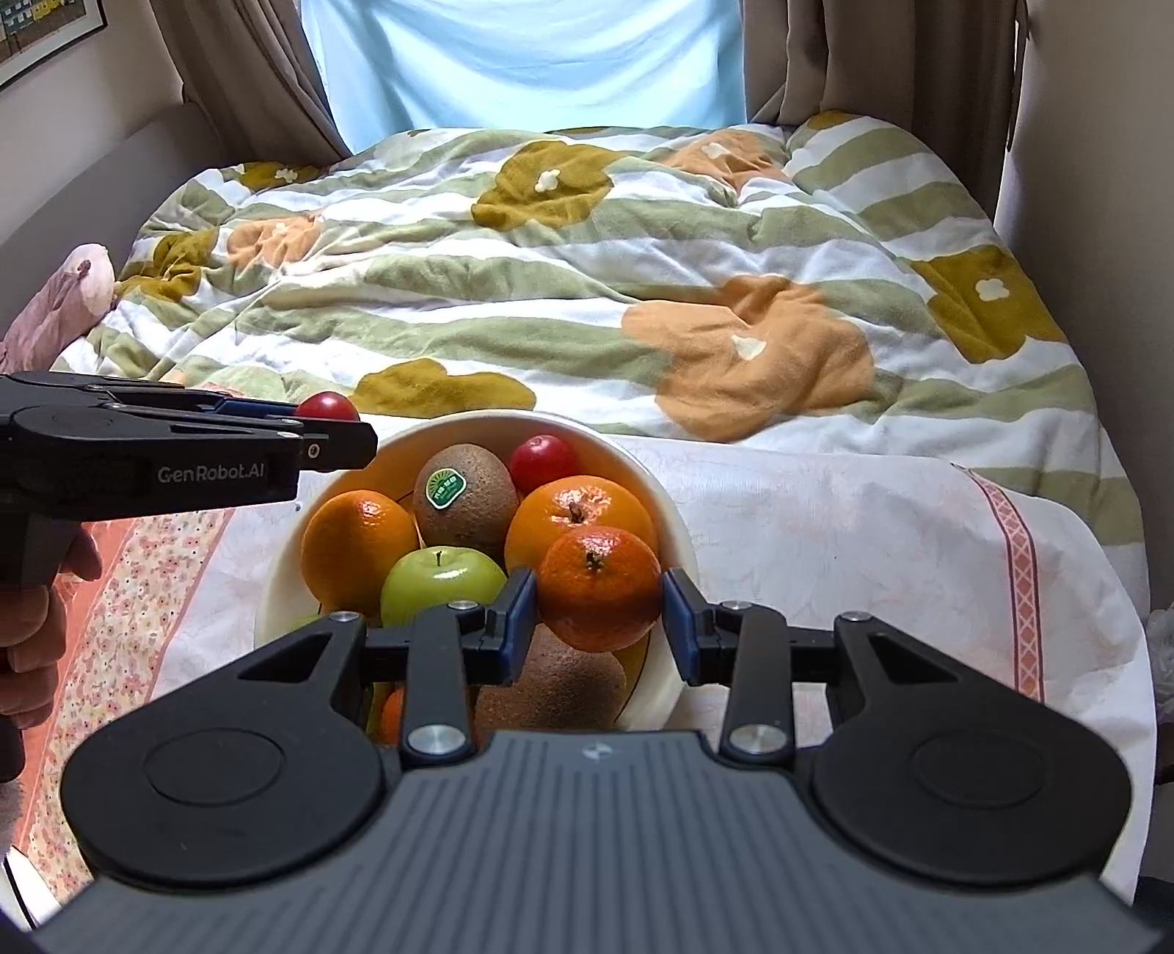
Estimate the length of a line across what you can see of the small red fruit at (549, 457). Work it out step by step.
True size ≈ 3.1 cm
Opposite edges: (511, 475), (571, 447)
Size in pixels = sqrt((571 - 511)^2 + (475 - 447)^2) = 66 px
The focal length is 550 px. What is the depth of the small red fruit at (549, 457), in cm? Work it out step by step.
Distance = focal length * true size / size in pixels = 550 * 3.1 / 66 = 25.8 cm
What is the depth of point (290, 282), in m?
0.790
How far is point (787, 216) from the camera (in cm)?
66.1
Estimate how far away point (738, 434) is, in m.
0.525
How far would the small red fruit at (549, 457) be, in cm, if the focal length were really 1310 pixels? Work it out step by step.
Distance = focal length * true size / size in pixels = 1310 * 3.1 / 66 = 61.5 cm
